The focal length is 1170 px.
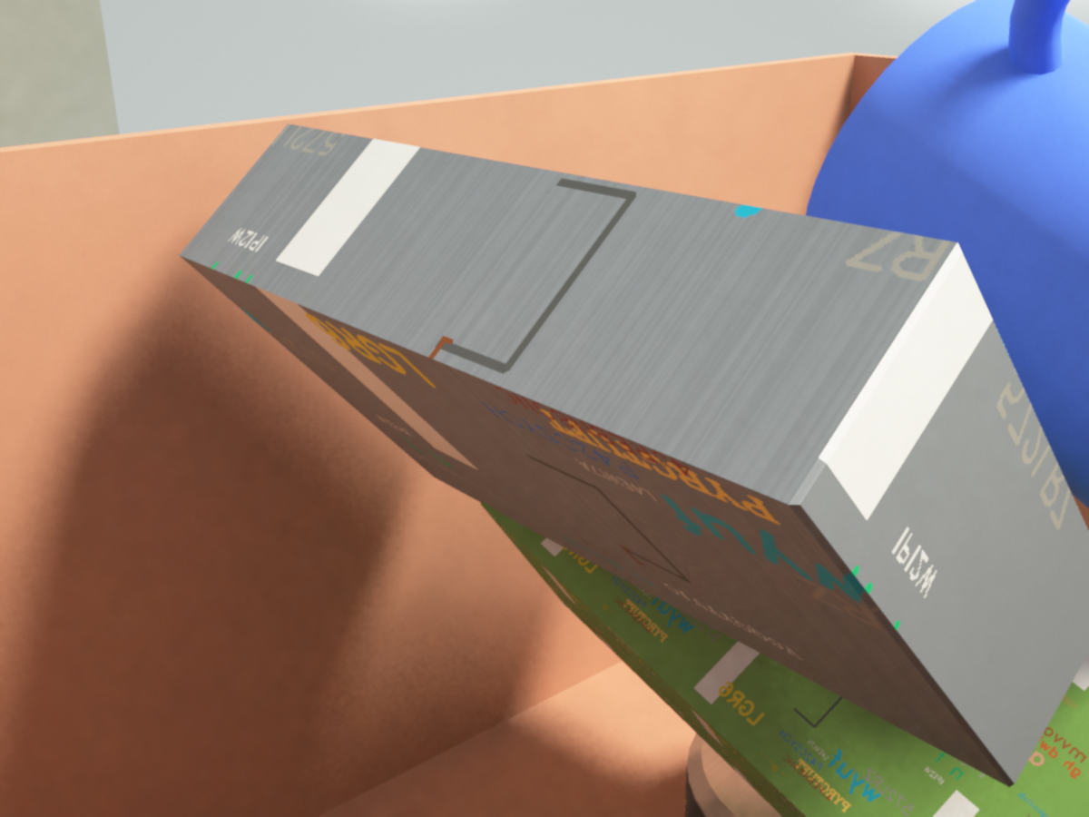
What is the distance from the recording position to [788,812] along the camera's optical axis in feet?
0.916

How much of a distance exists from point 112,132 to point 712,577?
18.003ft

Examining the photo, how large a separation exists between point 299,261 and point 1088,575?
0.155m

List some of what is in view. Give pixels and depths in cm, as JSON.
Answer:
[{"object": "box", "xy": [696, 410], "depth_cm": 15.1}]

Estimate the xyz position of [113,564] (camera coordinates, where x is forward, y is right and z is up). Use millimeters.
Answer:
(301, -111, -40)

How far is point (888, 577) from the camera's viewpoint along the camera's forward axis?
153 millimetres

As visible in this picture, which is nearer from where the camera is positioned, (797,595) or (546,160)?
(797,595)

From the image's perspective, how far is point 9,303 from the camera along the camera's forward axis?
0.266m

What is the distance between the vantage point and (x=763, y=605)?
0.640 ft

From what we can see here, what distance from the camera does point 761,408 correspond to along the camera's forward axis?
5.72 inches

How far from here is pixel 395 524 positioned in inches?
14.08

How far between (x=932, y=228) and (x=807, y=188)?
0.677 feet

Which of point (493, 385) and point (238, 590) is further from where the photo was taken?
point (238, 590)

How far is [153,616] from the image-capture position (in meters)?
0.313

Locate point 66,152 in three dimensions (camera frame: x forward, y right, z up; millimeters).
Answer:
(265, -109, 58)

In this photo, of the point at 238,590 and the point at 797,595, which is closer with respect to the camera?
the point at 797,595

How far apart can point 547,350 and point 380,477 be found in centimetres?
18.4

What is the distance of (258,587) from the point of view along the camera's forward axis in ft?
1.090
